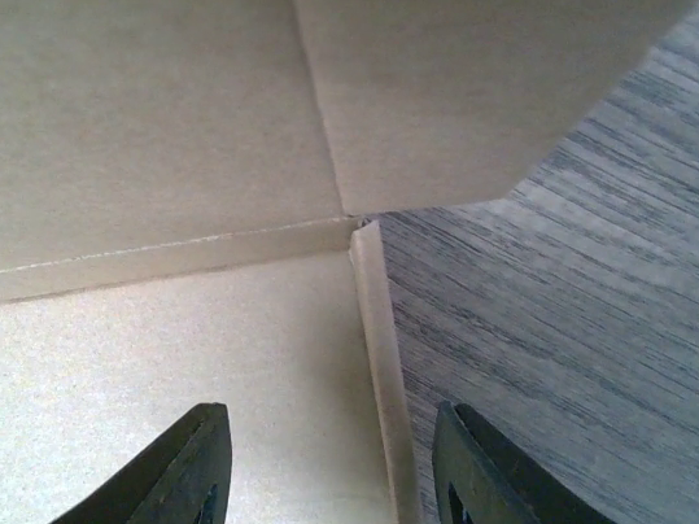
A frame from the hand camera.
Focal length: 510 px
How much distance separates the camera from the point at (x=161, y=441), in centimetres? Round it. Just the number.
7
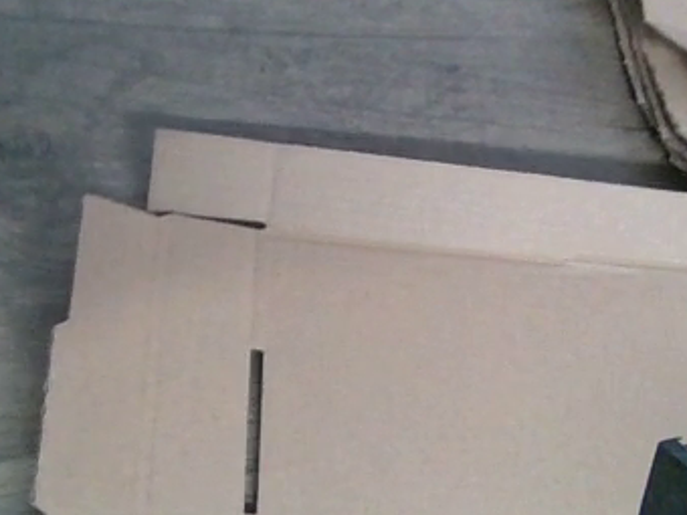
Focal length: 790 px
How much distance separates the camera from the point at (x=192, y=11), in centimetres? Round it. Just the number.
28
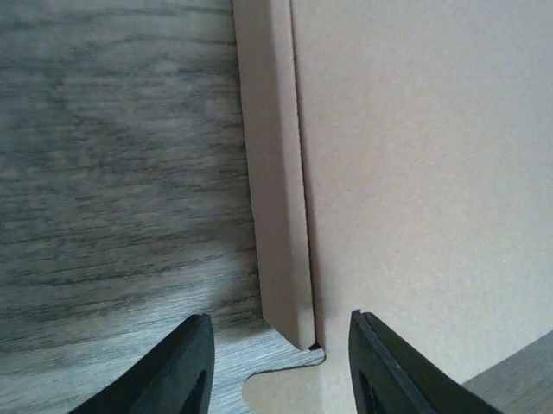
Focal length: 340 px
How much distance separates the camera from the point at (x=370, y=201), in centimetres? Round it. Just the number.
11
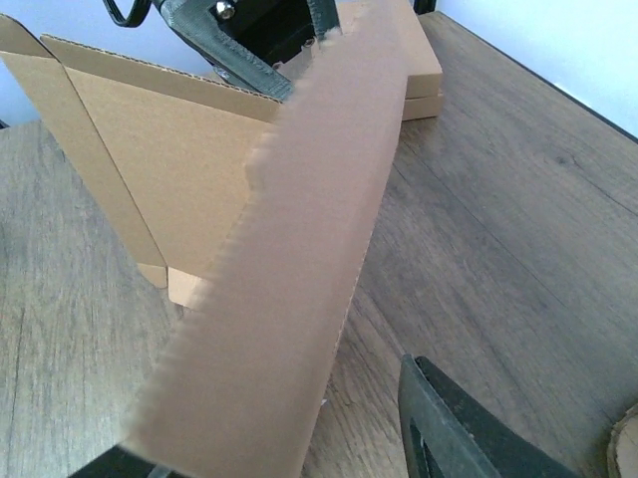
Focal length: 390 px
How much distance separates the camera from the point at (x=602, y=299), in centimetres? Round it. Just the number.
33
